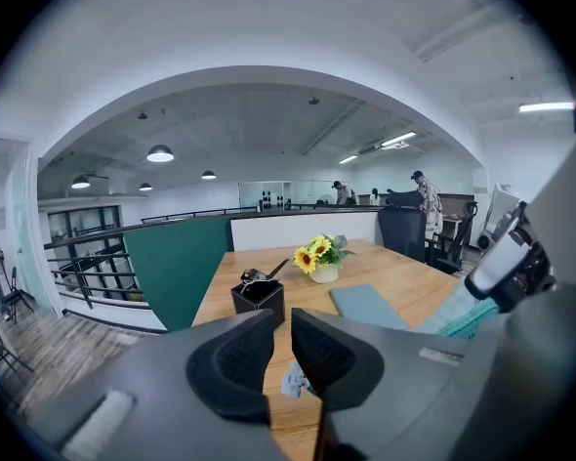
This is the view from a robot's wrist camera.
Camera-to-surface at (378,178) range (mm)? Format: JSON
Answer: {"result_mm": 4726}
Could you check if the surface at (172,231) is closer to the camera than 410 mm? Format: JSON
Answer: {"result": false}
How far away from the viewer does the surface at (389,312) sit (mm)? Format: JSON
Answer: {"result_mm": 327}
Tell me how far it is between the surface at (378,178) and the surface at (389,312). Answer in mm. Format: JSON
Answer: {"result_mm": 5718}
What's the z-distance of the surface at (394,260) from the camera (mm)? Format: JSON
Answer: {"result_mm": 661}
How much is the distance from the surface at (172,231) to the surface at (394,260) (mm)? Format: JSON
Answer: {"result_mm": 1237}
closer one? the surface at (379,157) / the surface at (224,236)
Format: JSON
Answer: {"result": "surface at (224,236)"}
